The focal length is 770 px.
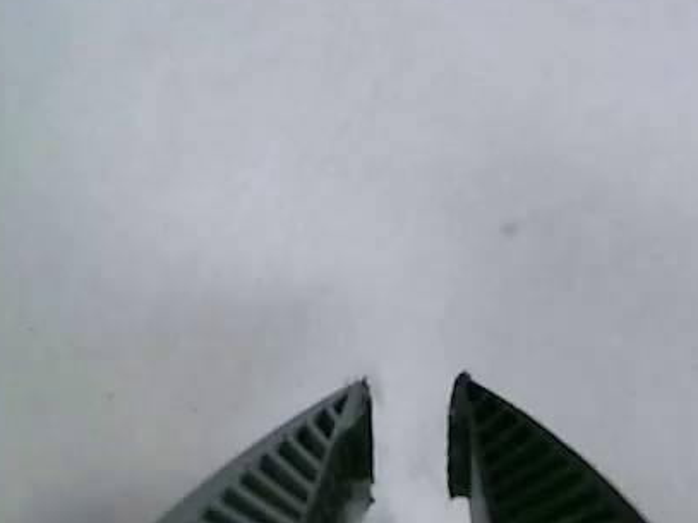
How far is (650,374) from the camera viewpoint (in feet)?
0.60

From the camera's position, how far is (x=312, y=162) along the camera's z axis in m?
0.20

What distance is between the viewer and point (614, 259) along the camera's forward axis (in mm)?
196

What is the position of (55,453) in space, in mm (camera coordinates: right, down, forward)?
(-59, 39, 165)

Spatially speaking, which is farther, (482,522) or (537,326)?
(537,326)

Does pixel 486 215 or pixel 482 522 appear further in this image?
pixel 486 215

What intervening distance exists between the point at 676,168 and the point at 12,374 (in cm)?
17.3

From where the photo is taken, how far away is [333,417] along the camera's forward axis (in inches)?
4.82

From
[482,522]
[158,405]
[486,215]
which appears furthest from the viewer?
[486,215]

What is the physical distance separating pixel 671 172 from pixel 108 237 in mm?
148

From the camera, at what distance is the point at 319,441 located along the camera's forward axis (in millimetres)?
115

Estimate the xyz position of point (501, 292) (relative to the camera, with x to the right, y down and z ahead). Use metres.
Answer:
(0.038, 0.008, 0.189)

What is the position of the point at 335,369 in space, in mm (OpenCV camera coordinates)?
(-3, 25, 178)

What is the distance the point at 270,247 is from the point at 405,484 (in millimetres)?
64

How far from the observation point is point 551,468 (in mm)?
105

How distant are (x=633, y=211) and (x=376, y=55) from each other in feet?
0.27

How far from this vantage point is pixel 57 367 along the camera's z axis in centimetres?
17.2

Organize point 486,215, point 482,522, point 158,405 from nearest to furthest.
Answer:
point 482,522 < point 158,405 < point 486,215

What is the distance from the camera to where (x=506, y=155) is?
0.675 ft

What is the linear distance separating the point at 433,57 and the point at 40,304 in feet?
0.39

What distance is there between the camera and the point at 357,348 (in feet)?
0.59

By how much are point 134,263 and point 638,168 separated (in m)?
0.13

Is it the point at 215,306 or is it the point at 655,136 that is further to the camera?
the point at 655,136
